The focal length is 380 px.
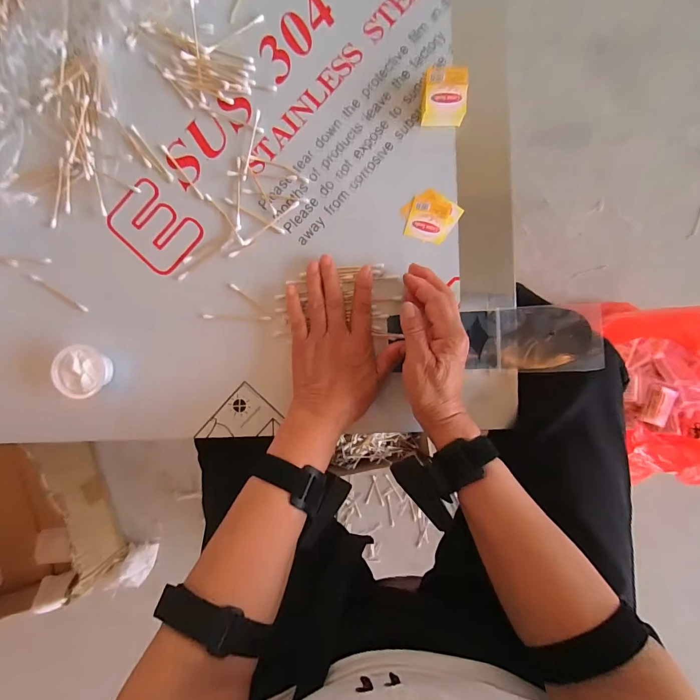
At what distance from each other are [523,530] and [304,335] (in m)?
0.248

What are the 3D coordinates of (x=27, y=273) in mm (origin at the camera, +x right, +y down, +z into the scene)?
(-343, -81, 399)

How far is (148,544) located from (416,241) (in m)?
0.888

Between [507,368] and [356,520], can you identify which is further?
[356,520]

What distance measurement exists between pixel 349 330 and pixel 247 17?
0.344 meters

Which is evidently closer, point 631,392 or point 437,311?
point 437,311

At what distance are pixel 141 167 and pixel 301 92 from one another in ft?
0.606

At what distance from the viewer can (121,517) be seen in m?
0.835

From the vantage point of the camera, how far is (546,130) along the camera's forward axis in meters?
0.776

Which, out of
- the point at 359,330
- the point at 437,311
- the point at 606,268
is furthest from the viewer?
the point at 606,268

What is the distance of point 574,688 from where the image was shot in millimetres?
242

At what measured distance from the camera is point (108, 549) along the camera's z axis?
803mm

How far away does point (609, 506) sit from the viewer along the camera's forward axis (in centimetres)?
33.5

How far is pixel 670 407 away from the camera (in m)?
0.684

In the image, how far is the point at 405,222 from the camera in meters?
0.393

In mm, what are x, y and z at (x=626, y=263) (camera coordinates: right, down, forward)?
(598, -188, 814)

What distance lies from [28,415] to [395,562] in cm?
72.6

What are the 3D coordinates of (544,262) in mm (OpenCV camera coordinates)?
(425, -191, 823)

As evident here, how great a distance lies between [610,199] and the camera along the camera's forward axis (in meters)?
0.815

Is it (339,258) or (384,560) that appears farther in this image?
(384,560)

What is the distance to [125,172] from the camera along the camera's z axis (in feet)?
1.297

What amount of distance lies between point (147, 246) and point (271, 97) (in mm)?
203

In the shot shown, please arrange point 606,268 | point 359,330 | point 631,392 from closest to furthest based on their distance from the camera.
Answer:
1. point 359,330
2. point 631,392
3. point 606,268
